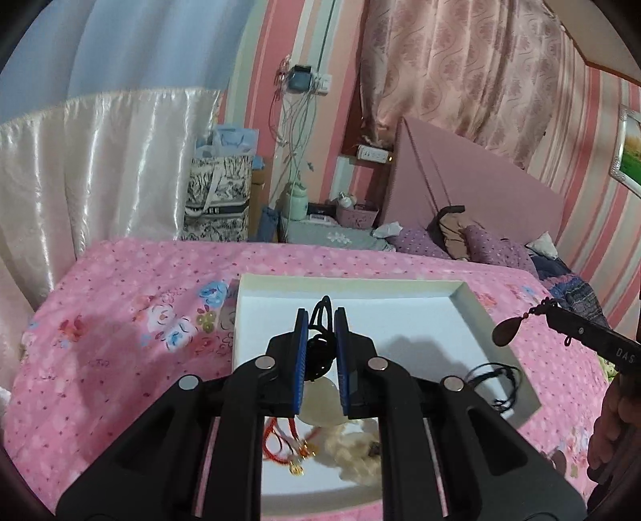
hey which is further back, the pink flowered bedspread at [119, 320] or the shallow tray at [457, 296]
the shallow tray

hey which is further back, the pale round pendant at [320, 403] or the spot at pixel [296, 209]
the spot at pixel [296, 209]

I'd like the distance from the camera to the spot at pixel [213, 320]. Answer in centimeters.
23.4 cm

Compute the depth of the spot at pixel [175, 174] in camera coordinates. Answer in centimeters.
45.4 cm

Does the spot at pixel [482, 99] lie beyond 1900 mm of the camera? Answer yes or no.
no

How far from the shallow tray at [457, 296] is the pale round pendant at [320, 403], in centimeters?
31.8 cm

